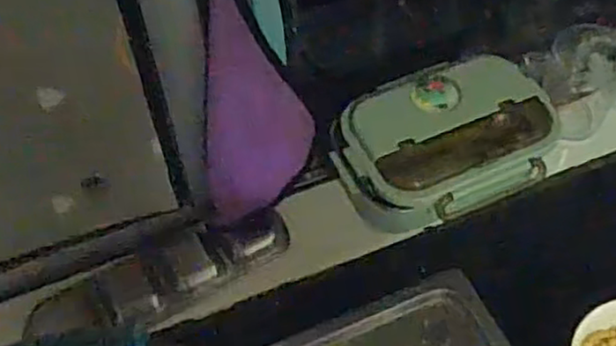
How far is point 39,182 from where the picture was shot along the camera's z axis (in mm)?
608

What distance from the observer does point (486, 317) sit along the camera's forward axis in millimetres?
640

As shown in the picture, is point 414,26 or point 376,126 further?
point 414,26

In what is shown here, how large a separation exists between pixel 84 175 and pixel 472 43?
0.50m

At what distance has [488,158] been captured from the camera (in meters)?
0.69

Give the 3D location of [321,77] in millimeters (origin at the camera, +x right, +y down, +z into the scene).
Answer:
(15, -110, 790)

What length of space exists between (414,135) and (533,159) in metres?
0.12

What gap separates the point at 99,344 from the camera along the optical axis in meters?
0.65

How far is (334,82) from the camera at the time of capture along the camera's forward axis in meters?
0.80

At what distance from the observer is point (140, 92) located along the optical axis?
55.6 centimetres

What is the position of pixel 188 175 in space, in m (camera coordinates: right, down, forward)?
(-0.117, 0.002, 0.677)

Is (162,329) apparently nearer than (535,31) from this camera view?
Yes

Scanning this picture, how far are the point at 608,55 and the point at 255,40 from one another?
1.463 ft

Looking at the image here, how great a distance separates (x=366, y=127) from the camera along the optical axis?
2.305 feet

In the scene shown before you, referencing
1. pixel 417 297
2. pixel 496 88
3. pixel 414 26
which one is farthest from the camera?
pixel 414 26

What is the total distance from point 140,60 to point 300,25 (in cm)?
26.5

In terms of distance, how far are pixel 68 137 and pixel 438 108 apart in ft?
1.20

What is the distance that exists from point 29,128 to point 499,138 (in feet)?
1.45

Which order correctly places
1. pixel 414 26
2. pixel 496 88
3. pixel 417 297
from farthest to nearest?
1. pixel 414 26
2. pixel 496 88
3. pixel 417 297

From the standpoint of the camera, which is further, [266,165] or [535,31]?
[535,31]

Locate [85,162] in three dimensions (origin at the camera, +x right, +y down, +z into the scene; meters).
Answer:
(-0.196, -0.010, 0.608)

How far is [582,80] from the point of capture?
78.4 cm

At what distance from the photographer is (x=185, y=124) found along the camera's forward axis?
624 mm
